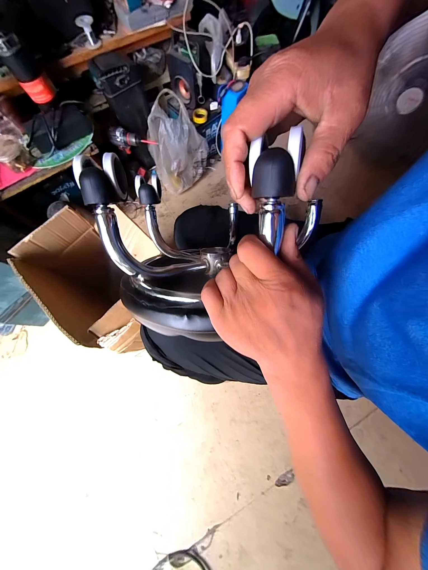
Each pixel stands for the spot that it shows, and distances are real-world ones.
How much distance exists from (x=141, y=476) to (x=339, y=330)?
2.722 feet

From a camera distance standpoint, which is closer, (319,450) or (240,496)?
(319,450)

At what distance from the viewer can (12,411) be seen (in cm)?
76.2

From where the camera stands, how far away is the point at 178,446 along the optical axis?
71.1cm

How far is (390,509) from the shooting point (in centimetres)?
18.9

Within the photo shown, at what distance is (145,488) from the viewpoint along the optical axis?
2.270 ft

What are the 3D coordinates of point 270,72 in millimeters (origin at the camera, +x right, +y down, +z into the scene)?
(39, -145, 141)

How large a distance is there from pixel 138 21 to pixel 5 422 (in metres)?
1.464

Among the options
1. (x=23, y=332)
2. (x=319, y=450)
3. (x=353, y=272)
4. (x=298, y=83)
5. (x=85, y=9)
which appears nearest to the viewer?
(x=298, y=83)

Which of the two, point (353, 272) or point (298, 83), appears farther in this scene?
point (353, 272)

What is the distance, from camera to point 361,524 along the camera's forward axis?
0.199 metres

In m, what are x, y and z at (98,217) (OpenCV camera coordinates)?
(-0.124, -0.072, 0.221)

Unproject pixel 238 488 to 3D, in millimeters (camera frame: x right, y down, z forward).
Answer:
(80, 664, 670)

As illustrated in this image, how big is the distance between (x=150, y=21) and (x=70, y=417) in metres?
1.392

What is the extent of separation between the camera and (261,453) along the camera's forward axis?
2.272 feet

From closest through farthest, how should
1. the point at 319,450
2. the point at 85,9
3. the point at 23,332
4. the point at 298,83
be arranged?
the point at 298,83
the point at 319,450
the point at 85,9
the point at 23,332

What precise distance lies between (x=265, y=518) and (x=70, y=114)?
1407 mm

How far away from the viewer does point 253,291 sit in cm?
17.4

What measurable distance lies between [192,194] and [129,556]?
131.8cm

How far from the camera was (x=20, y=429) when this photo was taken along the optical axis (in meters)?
0.754

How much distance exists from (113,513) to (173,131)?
4.393ft

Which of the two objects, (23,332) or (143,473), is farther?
(23,332)

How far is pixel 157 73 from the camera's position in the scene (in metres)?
0.805
